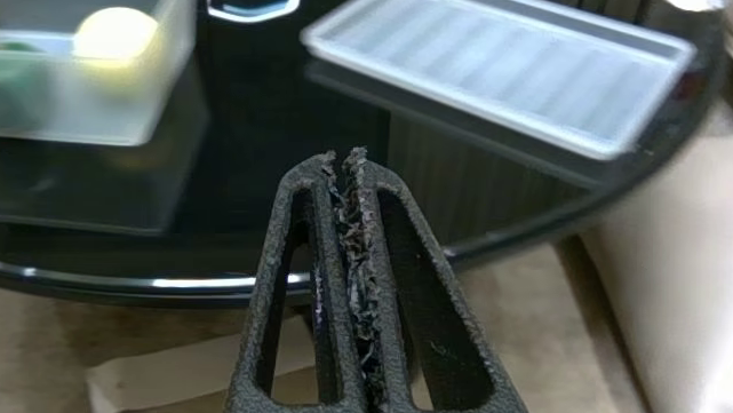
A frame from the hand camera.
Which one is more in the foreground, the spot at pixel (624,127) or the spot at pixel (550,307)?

the spot at pixel (624,127)

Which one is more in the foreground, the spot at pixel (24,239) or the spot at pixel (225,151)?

the spot at pixel (24,239)

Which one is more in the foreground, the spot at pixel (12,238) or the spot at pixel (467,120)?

the spot at pixel (12,238)

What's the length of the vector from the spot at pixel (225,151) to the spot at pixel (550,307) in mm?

600 millimetres

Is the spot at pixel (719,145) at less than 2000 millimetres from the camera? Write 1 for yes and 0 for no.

1

